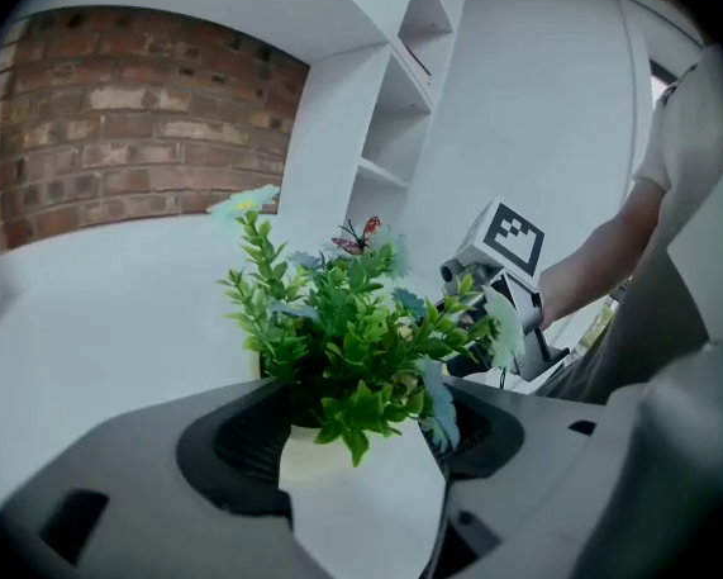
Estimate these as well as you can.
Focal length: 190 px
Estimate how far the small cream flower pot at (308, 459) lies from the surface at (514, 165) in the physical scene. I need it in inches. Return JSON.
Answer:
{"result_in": 27.6}
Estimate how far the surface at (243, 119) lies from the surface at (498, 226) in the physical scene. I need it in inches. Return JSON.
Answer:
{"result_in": 23.2}
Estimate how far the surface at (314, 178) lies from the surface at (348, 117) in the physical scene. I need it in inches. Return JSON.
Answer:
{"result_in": 5.9}
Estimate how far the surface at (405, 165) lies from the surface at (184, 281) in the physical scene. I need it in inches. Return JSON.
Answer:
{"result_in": 25.0}
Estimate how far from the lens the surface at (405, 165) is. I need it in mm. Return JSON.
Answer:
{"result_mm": 515}
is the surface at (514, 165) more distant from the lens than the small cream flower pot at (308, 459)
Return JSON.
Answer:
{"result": true}
